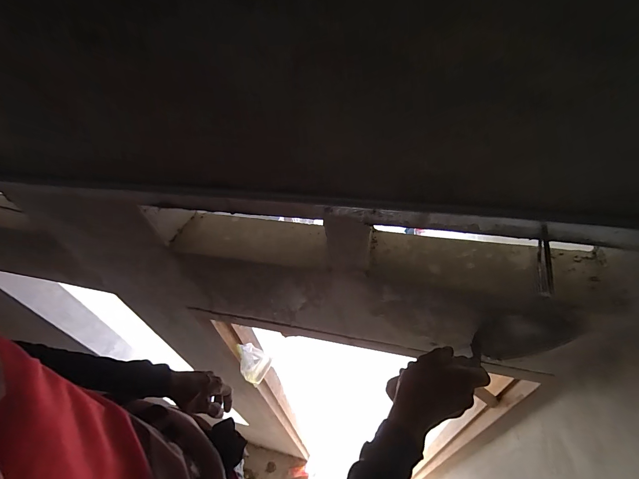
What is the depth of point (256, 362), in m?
0.914
